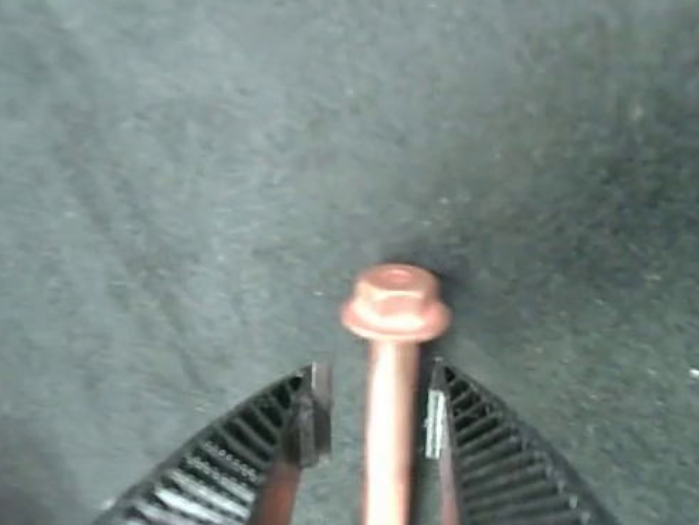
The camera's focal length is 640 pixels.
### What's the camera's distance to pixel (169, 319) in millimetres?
134 mm

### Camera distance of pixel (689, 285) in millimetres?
116 mm

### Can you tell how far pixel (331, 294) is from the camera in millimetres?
127 mm

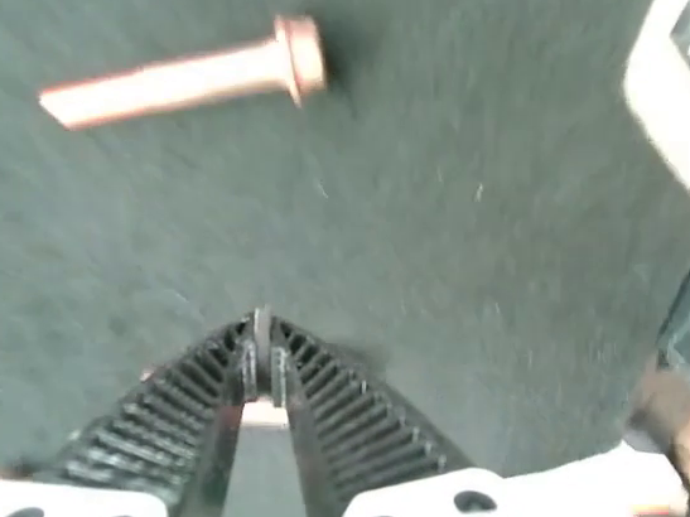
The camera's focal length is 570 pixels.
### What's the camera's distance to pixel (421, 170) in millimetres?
172 mm

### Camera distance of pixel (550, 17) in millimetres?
151 mm

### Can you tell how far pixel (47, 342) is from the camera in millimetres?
193 mm

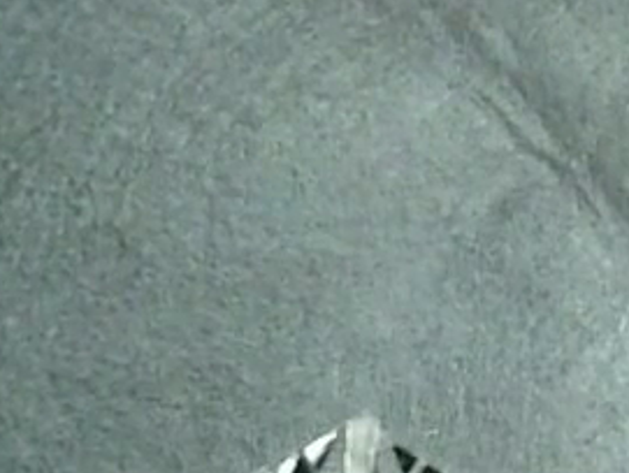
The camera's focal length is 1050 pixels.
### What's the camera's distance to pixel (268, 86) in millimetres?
201 mm

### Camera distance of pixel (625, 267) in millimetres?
198 mm

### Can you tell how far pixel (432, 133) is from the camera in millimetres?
203 mm

